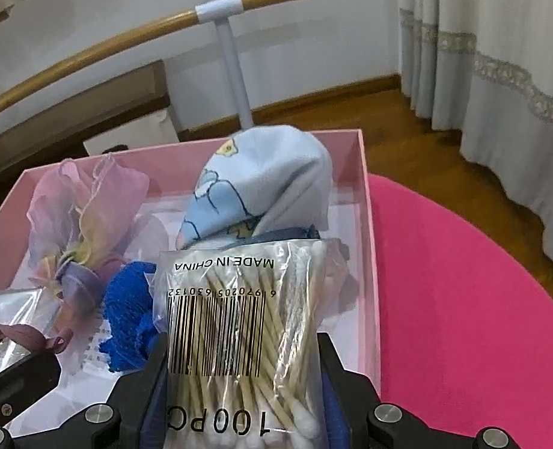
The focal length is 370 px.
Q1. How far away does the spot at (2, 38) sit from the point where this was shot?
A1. 0.909 meters

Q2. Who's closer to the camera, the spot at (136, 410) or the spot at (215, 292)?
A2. the spot at (136, 410)

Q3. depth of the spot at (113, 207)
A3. 0.211 meters

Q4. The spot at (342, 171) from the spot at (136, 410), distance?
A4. 0.204 meters

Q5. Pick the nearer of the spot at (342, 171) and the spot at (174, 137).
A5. the spot at (342, 171)

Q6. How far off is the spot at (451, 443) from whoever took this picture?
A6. 0.068 meters

